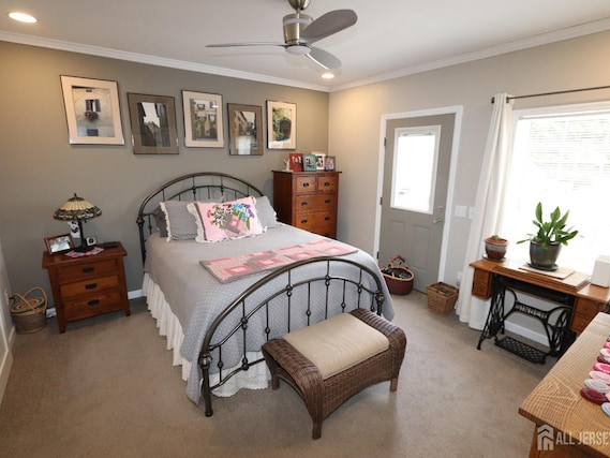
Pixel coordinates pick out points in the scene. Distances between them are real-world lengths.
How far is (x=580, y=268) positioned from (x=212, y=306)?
2.94 meters

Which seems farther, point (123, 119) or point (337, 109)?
point (337, 109)

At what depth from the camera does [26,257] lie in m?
3.05

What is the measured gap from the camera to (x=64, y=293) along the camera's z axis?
2843mm

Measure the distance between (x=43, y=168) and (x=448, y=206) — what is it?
158 inches

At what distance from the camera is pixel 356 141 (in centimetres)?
440

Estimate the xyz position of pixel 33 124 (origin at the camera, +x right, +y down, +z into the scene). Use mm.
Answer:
(-2445, -938, 2905)

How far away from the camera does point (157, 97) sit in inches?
134

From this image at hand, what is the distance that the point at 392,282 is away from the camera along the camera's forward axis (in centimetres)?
382

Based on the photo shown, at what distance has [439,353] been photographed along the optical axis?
271cm

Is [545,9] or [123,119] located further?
[123,119]

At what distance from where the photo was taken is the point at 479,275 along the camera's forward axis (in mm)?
2760

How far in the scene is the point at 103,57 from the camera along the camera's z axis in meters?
3.09

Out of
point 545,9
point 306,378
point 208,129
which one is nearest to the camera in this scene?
point 306,378

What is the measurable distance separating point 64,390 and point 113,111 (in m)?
2.50

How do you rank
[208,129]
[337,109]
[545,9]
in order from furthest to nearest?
1. [337,109]
2. [208,129]
3. [545,9]

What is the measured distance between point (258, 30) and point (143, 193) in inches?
81.8

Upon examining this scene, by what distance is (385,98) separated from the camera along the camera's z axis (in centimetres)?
392

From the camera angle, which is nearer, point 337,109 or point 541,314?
point 541,314

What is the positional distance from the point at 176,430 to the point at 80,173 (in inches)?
102

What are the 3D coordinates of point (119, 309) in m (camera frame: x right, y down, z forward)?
(-1.82, 0.79, 3.16)

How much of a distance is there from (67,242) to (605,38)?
474cm

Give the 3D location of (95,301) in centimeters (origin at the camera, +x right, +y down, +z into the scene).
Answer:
(-195, 68, 301)
